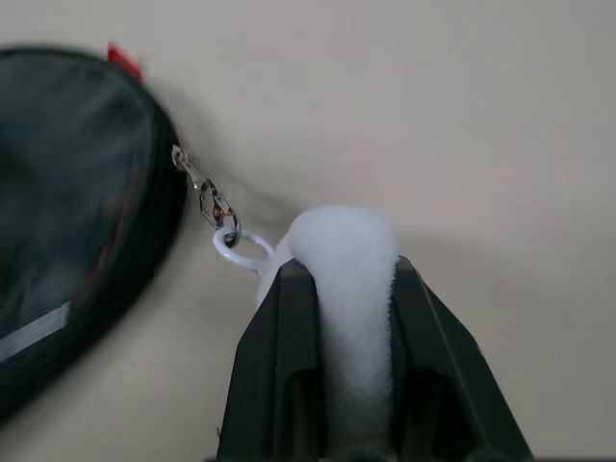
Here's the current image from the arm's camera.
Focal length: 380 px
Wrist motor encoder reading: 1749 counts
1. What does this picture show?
A dark gripper holds a soft white object that is attached by a ring and a small metal chain to a round dark case on a pale surface.
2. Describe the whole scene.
A dark, rounded case with a bit of red at its edge lies on the left side of a plain, pale surface. A metal clasp and a white ring link it to a fuzzy white object, which is between the black fingers of a gripper at the bottom. The rest of the surface is empty apart from soft shadows.
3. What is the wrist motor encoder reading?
The wrist motor encoder reads 1749 counts.
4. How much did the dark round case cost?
Can't tell from the photo.
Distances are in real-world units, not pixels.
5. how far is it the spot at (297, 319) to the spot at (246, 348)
0.9cm.
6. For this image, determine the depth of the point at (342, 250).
7.4cm.
